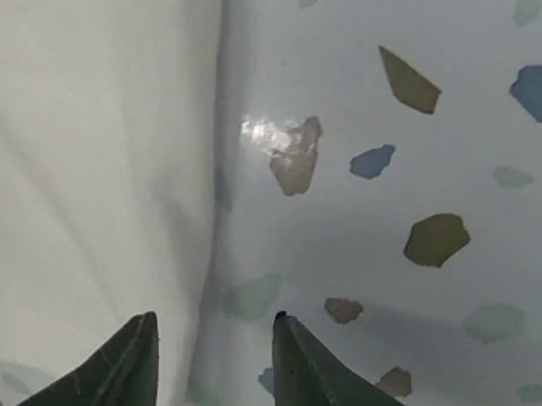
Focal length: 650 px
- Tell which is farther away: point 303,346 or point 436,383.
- That's point 436,383.
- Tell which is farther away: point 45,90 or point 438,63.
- That's point 45,90.
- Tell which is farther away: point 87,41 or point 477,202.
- That's point 87,41.
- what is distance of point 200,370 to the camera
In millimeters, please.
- The camera is 193mm from point 200,370.
